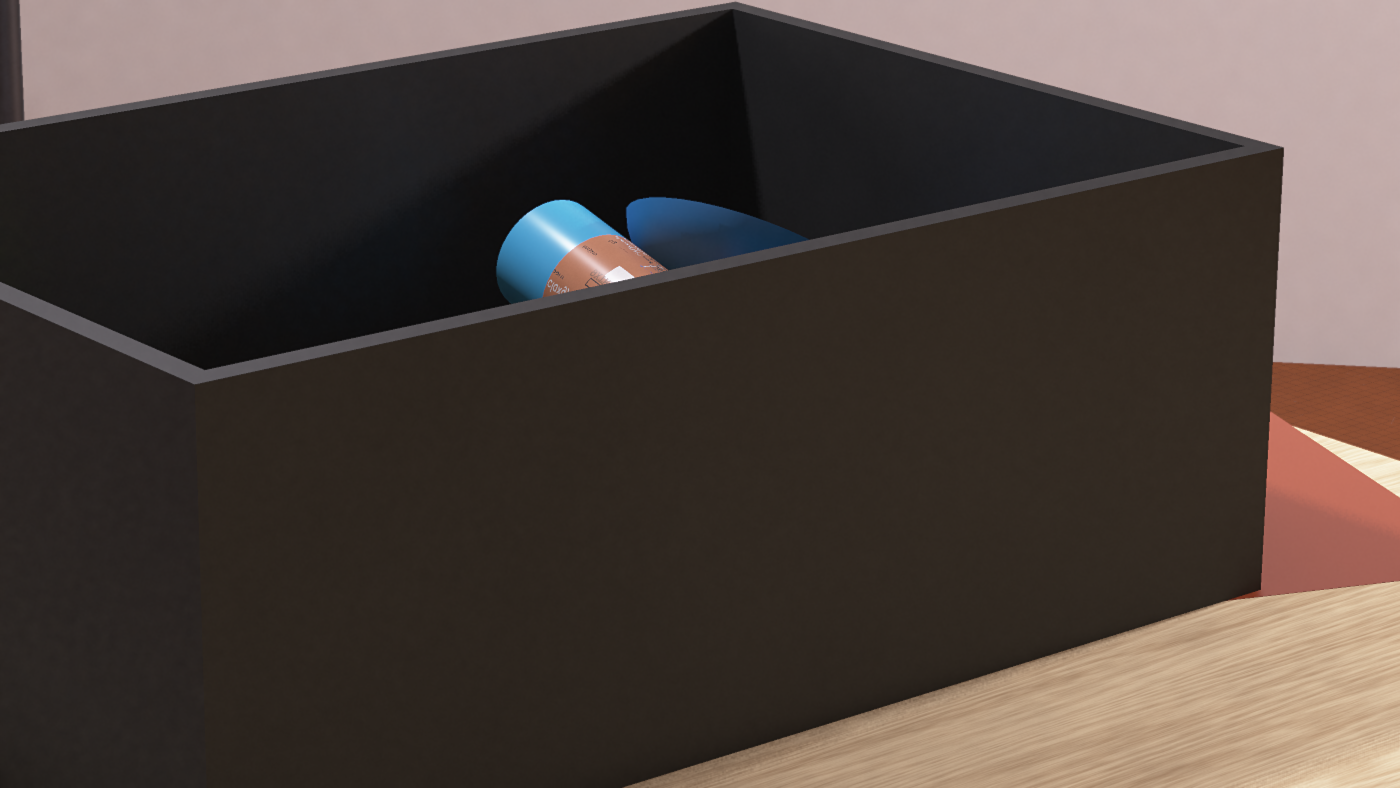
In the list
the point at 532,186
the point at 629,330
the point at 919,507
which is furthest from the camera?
the point at 532,186

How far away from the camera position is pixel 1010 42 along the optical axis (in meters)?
5.334

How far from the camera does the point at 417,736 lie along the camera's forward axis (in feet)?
5.527

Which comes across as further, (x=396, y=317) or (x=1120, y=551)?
(x=396, y=317)

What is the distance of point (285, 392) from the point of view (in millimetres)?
1600

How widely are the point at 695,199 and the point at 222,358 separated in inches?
11.97

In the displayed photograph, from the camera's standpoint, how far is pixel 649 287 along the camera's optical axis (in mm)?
1706

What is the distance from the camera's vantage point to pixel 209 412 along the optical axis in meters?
1.579

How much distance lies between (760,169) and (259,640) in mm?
668

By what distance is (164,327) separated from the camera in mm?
2028

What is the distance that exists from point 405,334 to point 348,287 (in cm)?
46.3

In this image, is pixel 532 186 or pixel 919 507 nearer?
pixel 919 507

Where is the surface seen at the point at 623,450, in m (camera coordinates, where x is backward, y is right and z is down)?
(-1.718, -0.032, 0.023)

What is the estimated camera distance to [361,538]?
5.385 ft

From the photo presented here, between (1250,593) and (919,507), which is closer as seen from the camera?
(919,507)

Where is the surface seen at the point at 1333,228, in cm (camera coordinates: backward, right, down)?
(-535.0, 81.7, -21.3)

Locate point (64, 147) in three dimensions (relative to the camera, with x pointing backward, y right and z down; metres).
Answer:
(-1.967, -0.301, -0.117)

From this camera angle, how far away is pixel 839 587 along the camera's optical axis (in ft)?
5.966

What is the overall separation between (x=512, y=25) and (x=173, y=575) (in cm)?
384.6

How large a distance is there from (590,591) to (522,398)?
0.098m

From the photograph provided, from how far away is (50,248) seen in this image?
1975 millimetres

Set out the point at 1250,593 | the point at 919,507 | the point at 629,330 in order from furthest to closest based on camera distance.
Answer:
the point at 1250,593 > the point at 919,507 > the point at 629,330

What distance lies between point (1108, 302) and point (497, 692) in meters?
0.362
